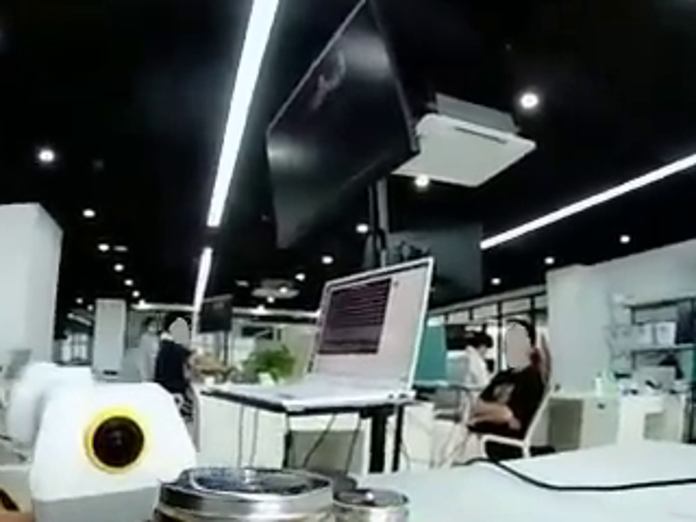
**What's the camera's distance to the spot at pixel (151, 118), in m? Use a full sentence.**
From where the picture was taken, the spot at pixel (151, 118) is about 3.46 metres away.

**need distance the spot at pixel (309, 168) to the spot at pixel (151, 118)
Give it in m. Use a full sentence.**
The straight-line distance between the spot at pixel (309, 168) and the spot at pixel (151, 118) is 3.05 metres.

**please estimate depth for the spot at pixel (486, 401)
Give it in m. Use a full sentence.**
From the viewpoint of this photo, the spot at pixel (486, 401) is 2.63 metres away.

